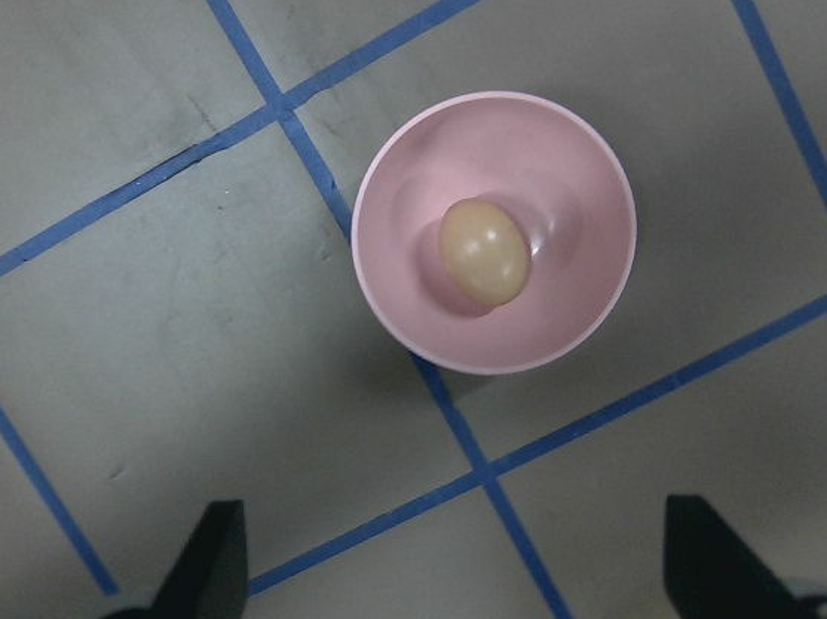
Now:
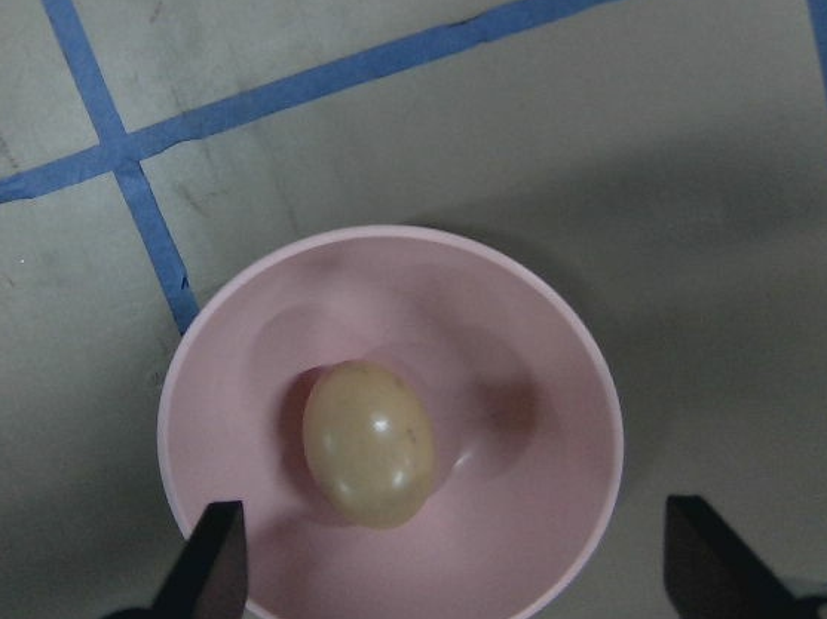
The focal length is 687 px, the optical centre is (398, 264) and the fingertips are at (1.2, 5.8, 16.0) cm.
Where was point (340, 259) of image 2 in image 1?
[437, 132]
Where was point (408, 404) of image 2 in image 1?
[506, 221]
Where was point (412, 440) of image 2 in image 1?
[512, 244]
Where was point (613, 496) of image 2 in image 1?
[632, 254]
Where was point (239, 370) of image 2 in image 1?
[387, 227]
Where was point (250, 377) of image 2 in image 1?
[393, 232]
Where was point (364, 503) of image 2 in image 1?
[490, 289]
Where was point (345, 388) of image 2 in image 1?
[467, 211]
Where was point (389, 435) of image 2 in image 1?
[498, 243]
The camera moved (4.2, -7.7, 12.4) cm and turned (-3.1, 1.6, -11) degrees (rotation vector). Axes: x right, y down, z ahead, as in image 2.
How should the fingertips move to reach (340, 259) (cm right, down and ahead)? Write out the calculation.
Same point in image 1: (437, 132)
Lens distortion: small
Corrected for the turn = (437, 132) rotated by (3.1, -1.6, 11) degrees = (447, 102)
Parallax in y = 102 - 259 = -157 px
Pixels from centre = 102 - 264 = -162 px
Depth = (focal length · move down - pixels from centre · move ahead) / parallax = (687 · (-7.7) - (-162) · 12.4) / (-157) = (-5289.9 - (-2008.8)) / (-157) = -3281.1 / (-157) = 20.9 cm
Right of the camera = (x - centre x) · depth / focal length = (340 - 398) · 20.9 / 687 = -1.8 cm
Down from the camera = (y - centre y) · depth / focal length = (259 - 264) · 20.9 / 687 = -0.2 cm
Offset = (right, down, depth) - fingertips = (-1.8, -0.2, 20.9) - (1.2, 5.8, 16.0) = (-3.0, -6.0, 4.9) cm
Between the fingers? no
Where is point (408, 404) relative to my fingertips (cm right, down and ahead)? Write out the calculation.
Same point in image 1: (506, 221)
Lens distortion: small
Corrected for the turn = (506, 221) rotated by (3.1, -1.6, 11) degrees = (497, 204)
Parallax in y = 204 - 404 = -200 px
Pixels from centre = 204 - 264 = -60 px
Depth = (focal length · move down - pixels from centre · move ahead) / parallax = (687 · (-7.7) - (-60) · 12.4) / (-200) = (-5289.9 - (-744)) / (-200) = -4545.9 / (-200) = 22.7 cm
Right of the camera = (x - centre x) · depth / focal length = (408 - 398) · 22.7 / 687 = 0.3 cm
Down from the camera = (y - centre y) · depth / focal length = (404 - 264) · 22.7 / 687 = 4.6 cm
Offset = (right, down, depth) - fingertips = (0.3, 4.6, 22.7) - (1.2, 5.8, 16.0) = (-0.9, -1.2, 6.7) cm
Between the fingers? no
